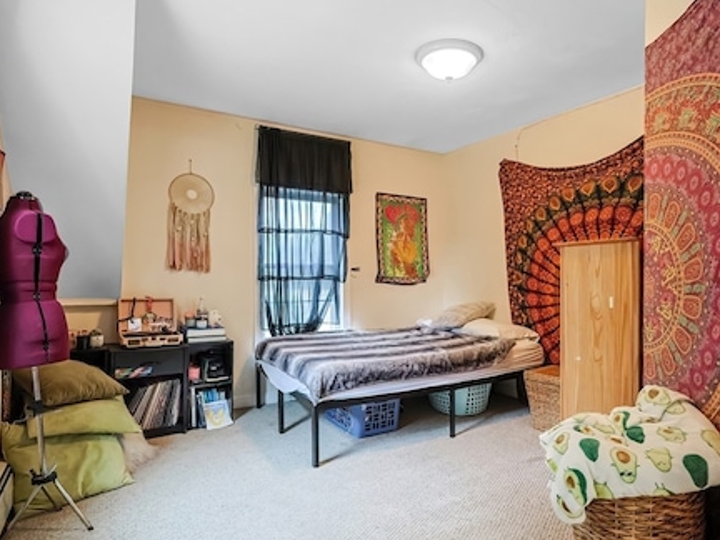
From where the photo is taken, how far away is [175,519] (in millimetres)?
2136

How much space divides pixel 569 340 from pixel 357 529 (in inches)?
70.3

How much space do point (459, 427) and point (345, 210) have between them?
90.7 inches

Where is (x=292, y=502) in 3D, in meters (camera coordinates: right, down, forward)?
(-0.34, 1.21, 2.26)

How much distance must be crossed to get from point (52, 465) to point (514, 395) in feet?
11.6

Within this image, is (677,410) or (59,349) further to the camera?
(59,349)

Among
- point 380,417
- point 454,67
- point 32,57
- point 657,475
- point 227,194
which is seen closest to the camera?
point 657,475

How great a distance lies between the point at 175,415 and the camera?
336cm

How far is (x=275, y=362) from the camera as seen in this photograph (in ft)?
11.0

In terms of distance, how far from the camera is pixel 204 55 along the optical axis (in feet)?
9.47

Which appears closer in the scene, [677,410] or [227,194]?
[677,410]

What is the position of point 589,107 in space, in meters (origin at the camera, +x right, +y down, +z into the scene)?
(1.91, -1.35, 3.47)

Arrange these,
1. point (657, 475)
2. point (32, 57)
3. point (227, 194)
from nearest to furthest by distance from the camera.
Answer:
point (657, 475) → point (32, 57) → point (227, 194)

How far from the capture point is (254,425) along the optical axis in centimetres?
345

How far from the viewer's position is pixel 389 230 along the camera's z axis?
15.4 ft

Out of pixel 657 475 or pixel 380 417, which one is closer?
pixel 657 475

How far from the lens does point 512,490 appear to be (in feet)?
7.54

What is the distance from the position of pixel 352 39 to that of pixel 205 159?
6.10 feet

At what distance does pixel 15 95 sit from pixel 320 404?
7.58ft

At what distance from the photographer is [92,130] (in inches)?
103

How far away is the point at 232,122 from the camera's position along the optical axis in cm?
399

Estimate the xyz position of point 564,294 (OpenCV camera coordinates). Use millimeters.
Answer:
(1411, 167, 2860)

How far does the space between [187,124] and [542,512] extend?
383 cm
